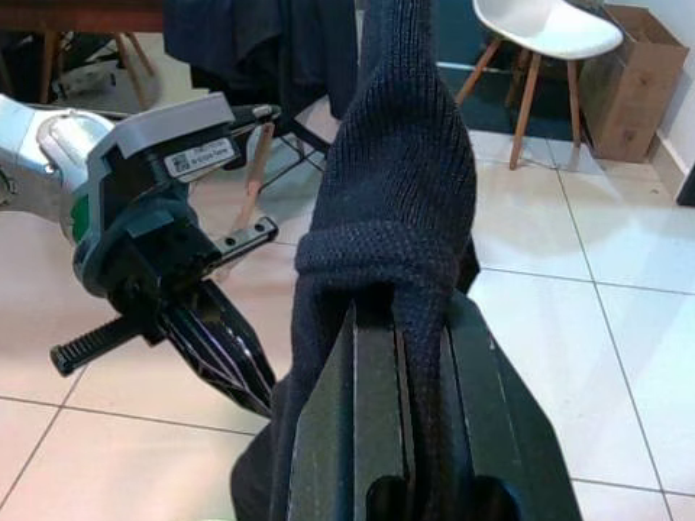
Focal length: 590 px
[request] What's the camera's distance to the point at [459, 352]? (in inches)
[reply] about 3.1 inches
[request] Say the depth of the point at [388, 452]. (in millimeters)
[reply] about 67 millimeters
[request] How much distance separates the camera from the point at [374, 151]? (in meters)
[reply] about 0.101 meters
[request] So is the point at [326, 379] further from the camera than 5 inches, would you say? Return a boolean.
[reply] false
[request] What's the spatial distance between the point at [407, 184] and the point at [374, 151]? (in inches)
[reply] about 0.4 inches
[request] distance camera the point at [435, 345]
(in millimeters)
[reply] about 80 millimeters
